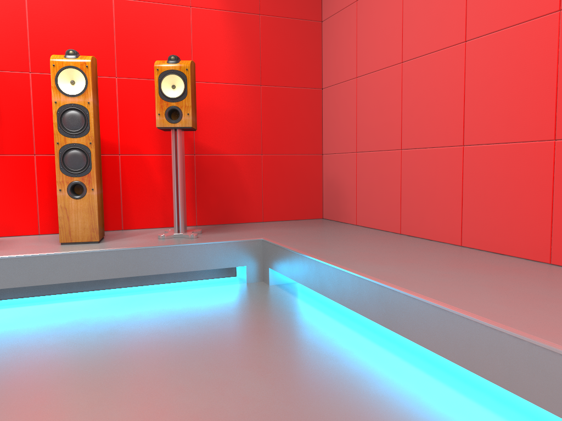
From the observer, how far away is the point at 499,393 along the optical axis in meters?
1.40

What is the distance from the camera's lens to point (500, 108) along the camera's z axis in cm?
217

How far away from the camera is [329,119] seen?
12.0 ft

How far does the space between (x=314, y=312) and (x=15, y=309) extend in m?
1.41

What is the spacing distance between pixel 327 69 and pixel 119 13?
149 cm

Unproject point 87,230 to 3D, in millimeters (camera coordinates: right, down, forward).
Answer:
(-1058, 110, 2662)

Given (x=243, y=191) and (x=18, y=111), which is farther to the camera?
(x=243, y=191)

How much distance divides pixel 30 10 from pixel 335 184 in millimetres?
2271

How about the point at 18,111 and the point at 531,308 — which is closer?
the point at 531,308

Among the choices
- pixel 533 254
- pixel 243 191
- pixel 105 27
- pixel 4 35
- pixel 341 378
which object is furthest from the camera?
pixel 243 191

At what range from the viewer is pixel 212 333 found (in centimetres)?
194

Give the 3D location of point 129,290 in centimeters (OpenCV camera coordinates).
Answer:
(-82, 43, 263)

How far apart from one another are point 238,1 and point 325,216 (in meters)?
1.68

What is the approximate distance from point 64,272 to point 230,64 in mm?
1835

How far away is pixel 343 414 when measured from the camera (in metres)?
1.29

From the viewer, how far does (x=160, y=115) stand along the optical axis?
9.10 feet

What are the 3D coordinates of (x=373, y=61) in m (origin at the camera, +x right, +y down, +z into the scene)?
(0.58, -0.95, 3.08)

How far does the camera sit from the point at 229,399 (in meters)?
1.38

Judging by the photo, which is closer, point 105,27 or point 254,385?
point 254,385

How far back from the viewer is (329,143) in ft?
12.0

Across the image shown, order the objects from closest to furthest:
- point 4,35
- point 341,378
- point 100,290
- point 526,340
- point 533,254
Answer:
point 526,340, point 341,378, point 533,254, point 100,290, point 4,35

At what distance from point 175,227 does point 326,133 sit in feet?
4.74

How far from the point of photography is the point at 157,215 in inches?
131
